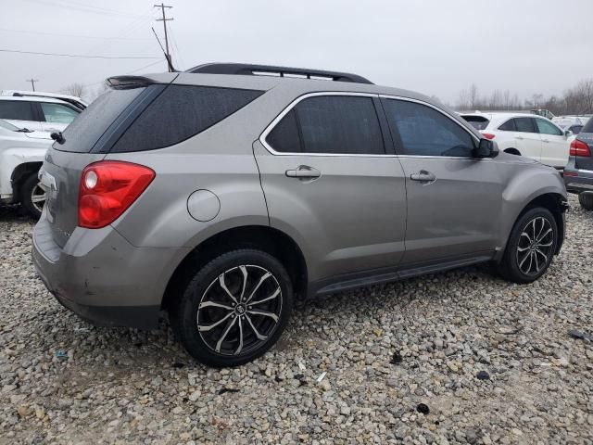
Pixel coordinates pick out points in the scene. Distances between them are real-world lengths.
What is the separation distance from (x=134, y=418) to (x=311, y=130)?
196 cm

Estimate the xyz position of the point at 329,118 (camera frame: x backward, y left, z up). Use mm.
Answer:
(-3062, -221, 700)

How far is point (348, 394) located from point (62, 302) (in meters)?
1.71

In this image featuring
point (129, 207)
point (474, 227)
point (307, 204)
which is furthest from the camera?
point (474, 227)

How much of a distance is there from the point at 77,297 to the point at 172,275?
497mm

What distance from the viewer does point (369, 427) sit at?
7.71 feet

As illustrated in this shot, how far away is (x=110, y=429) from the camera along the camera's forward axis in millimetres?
2303

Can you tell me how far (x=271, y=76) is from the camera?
9.72 ft

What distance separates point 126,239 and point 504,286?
132 inches

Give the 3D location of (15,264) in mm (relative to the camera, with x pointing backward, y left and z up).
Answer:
(-4664, 2875, -431)

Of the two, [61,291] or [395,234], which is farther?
[395,234]

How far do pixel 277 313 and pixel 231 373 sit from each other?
17.8 inches

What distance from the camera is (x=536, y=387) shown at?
2680 millimetres

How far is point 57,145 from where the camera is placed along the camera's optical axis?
9.65 feet

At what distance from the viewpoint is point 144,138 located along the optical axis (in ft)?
8.05

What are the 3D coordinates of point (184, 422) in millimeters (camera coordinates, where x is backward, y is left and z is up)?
(-2367, 579, -1036)

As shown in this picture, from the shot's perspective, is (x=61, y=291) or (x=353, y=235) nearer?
(x=61, y=291)

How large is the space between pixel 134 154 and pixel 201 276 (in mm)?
748

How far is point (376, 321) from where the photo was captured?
11.4 ft

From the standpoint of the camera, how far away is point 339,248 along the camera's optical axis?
120 inches

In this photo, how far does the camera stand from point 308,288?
3.02m

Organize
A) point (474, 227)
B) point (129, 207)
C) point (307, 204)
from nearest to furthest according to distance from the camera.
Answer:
point (129, 207), point (307, 204), point (474, 227)

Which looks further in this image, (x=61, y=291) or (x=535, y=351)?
(x=535, y=351)
